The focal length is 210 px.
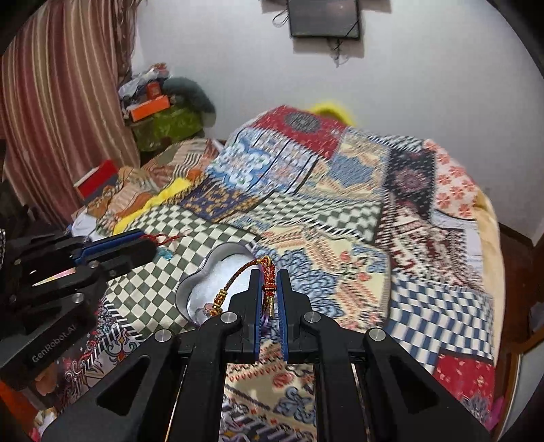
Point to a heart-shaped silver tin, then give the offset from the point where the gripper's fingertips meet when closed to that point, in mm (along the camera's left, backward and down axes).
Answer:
(218, 272), offset (53, -98, 16)

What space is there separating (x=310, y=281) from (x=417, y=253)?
0.581 ft

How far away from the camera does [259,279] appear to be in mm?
108

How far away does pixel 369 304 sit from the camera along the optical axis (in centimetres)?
17.6

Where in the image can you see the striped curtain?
[61,112]

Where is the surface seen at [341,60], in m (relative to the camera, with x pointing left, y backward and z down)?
(-0.434, -0.862, -0.932)

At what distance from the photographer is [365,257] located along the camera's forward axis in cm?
23.0

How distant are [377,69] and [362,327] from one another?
1267 millimetres

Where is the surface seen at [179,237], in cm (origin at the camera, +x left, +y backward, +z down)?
(12.0, -27.8, 1.7)

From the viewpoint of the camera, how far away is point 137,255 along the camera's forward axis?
0.118 metres

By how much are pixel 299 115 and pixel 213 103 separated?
1181 mm

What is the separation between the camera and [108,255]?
103 millimetres

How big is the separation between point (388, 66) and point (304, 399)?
4.434 feet

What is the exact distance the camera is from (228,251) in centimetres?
23.6

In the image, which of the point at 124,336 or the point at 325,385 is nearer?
the point at 325,385

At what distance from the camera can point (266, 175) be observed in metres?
0.454

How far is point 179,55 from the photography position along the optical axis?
120.3cm

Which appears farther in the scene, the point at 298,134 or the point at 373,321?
the point at 298,134

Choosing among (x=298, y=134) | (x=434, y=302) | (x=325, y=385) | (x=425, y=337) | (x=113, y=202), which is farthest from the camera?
(x=113, y=202)
